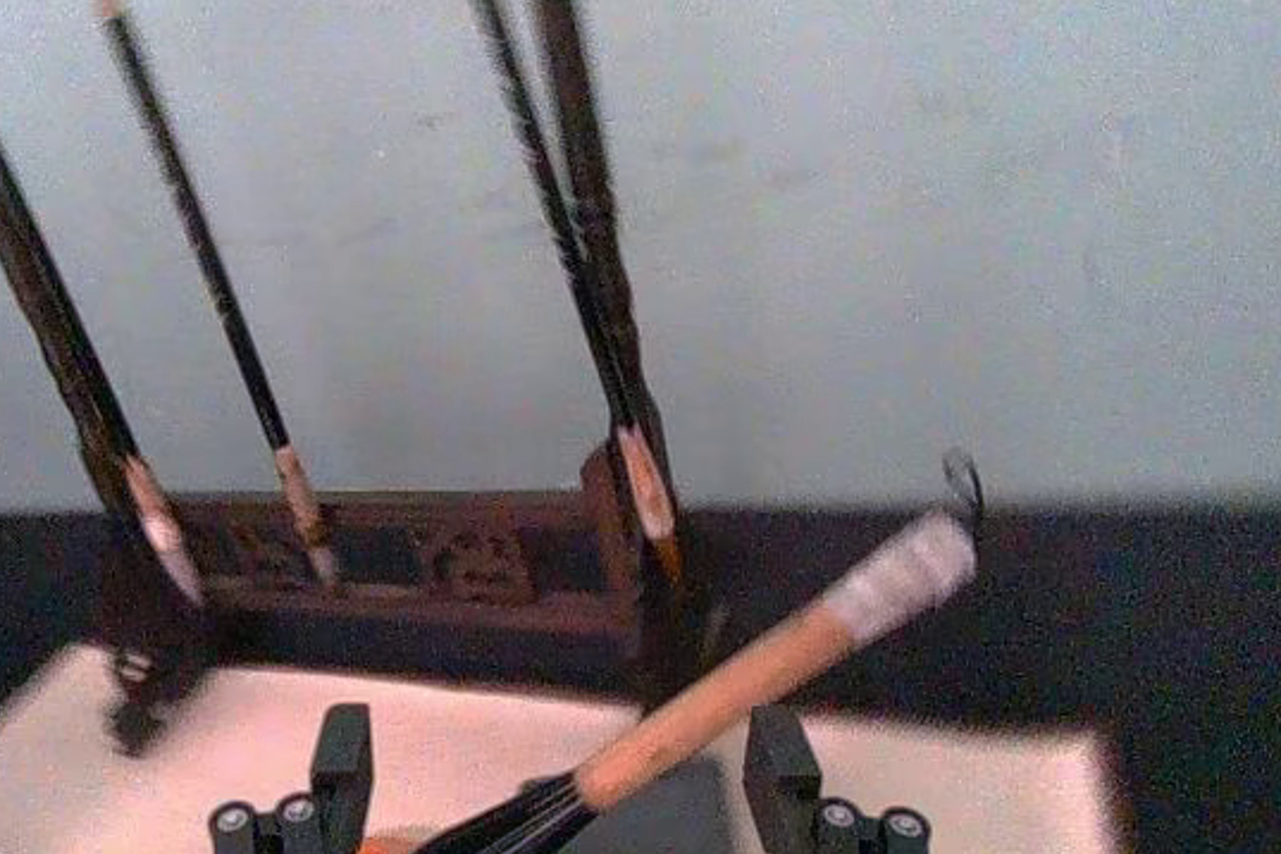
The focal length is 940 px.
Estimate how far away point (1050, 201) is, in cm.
36.9
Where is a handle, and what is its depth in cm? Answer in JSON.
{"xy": [921, 566], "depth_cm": 20.7}
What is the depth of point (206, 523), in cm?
41.1
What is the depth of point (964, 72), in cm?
35.8
